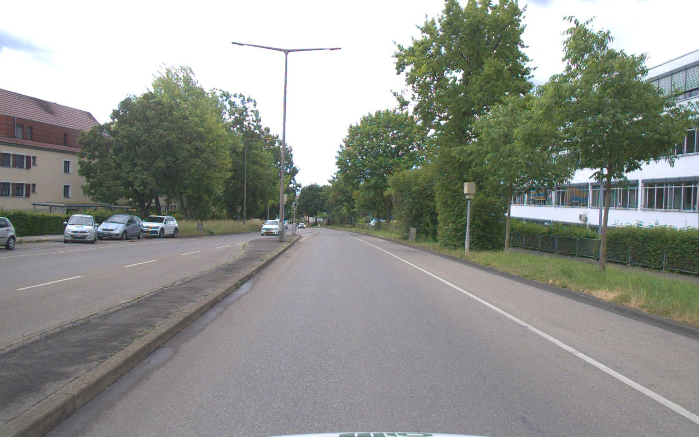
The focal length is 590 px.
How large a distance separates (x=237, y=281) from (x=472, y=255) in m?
11.5

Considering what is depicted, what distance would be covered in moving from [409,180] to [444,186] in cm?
1211

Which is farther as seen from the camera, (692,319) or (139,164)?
(139,164)

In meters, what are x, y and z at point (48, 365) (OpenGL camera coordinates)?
(-2.93, -1.37, -5.62)

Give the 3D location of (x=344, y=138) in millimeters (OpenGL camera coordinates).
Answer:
(-1212, 8587, -68912)

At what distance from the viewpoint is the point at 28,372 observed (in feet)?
17.6

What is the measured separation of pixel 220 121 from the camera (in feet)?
209

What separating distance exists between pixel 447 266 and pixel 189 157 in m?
33.3

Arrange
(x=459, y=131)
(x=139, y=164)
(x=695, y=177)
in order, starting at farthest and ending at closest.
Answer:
1. (x=139, y=164)
2. (x=695, y=177)
3. (x=459, y=131)

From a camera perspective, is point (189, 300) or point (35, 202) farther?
point (35, 202)

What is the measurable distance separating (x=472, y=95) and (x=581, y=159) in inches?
510

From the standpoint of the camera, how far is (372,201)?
3049 inches

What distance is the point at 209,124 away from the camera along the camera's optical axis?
194ft

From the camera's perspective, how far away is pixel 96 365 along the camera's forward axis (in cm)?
557

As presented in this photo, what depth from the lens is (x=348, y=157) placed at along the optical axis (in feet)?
222

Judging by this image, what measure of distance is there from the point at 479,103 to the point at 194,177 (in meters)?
40.9

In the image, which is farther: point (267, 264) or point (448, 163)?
point (448, 163)

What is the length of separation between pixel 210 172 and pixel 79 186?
836 inches

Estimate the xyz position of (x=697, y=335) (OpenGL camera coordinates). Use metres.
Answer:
(4.73, -1.58, -8.12)

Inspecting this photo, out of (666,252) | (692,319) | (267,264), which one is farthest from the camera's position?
(666,252)

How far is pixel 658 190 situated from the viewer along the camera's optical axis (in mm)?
48286

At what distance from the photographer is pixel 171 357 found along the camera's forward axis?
6.52m

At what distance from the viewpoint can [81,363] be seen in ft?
18.6
